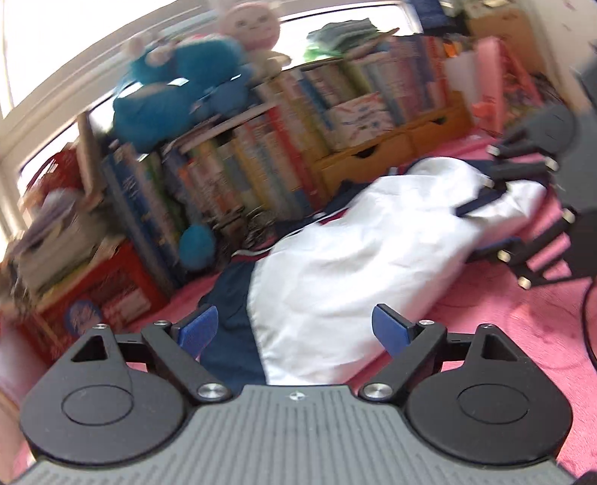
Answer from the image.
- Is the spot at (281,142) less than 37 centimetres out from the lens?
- nope
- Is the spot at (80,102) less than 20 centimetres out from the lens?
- nope
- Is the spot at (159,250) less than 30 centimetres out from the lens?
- nope
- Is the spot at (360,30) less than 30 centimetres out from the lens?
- nope
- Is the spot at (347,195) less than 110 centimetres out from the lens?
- yep
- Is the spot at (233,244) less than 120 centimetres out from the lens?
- yep
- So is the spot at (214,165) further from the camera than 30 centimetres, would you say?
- yep
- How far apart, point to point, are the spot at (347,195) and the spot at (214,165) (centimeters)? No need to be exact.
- 26 centimetres
